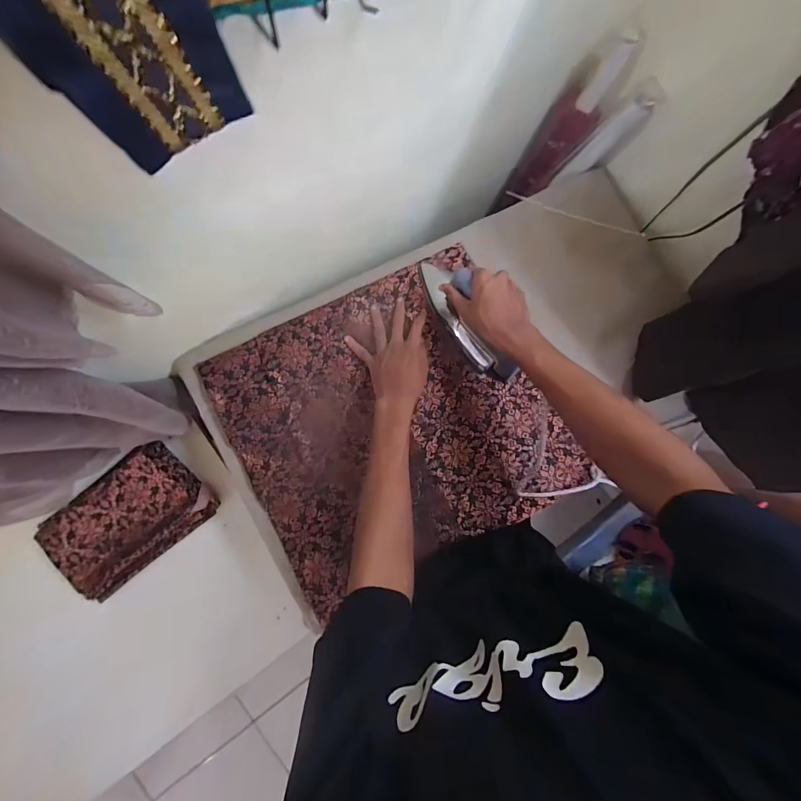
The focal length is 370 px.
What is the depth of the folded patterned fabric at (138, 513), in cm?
66.1
